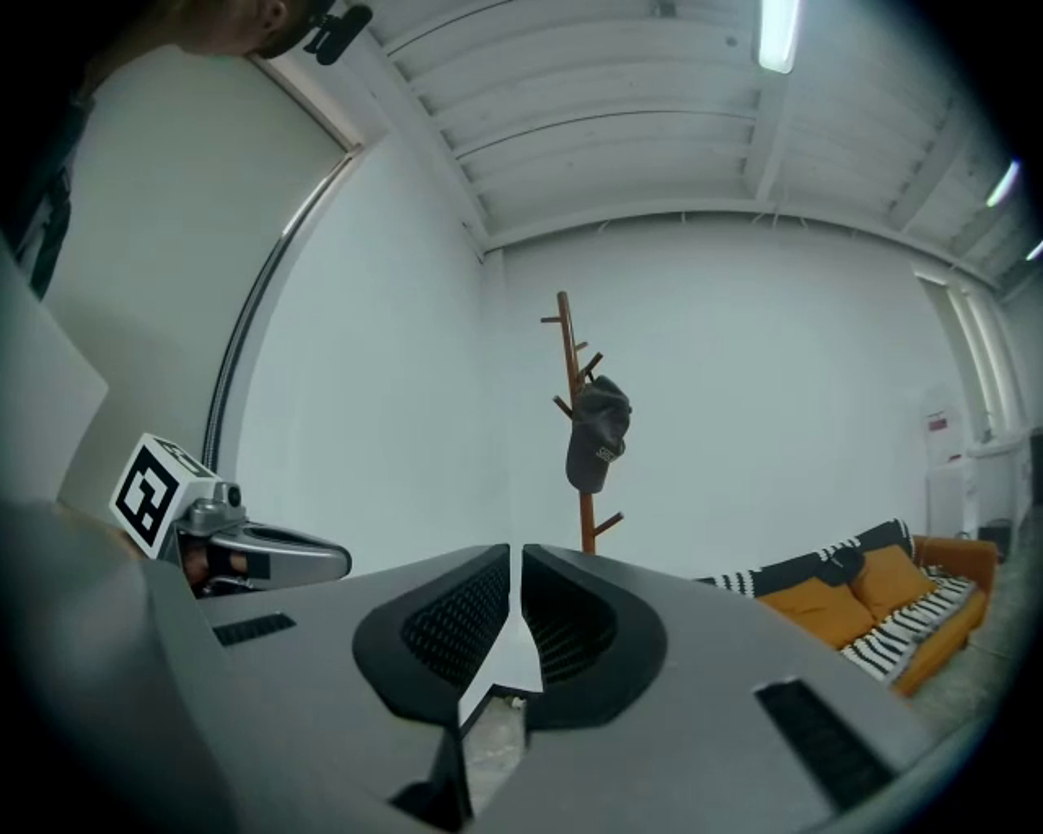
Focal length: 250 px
**Question:** Can you tell how far the cap near 603,409 is from the camera?
**Answer:** roughly 505 mm

**Question:** I'm curious how wide the cap near 603,409 is.
**Answer:** roughly 110 mm

**Question:** The cap near 603,409 — real length?
**Answer:** roughly 266 mm

